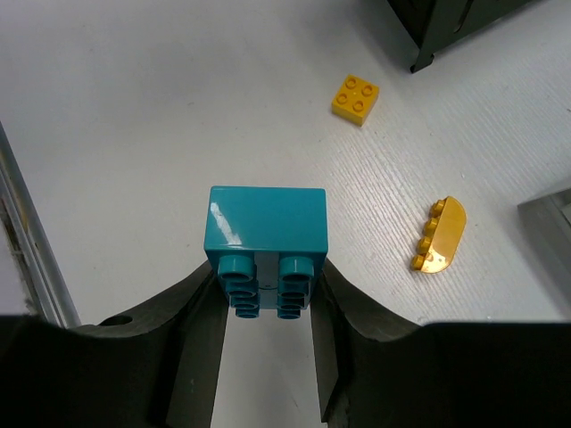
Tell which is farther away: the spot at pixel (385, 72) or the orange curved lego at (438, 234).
the spot at pixel (385, 72)
